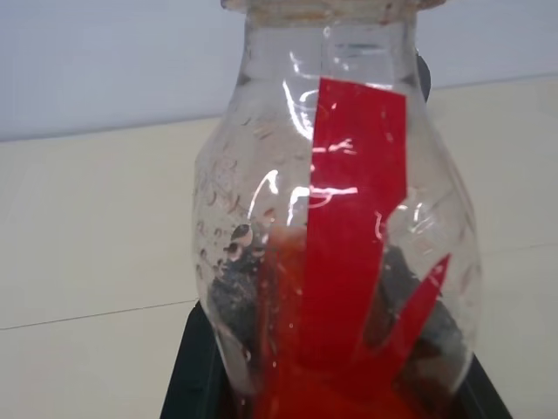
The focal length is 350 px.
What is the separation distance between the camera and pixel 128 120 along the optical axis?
1.641 feet

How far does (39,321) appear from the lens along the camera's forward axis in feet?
0.691

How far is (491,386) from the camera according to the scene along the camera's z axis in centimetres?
6.4

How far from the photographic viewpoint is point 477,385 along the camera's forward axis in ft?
0.205

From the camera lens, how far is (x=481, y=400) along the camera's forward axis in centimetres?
6.2

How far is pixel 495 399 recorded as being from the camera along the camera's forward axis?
6.3cm
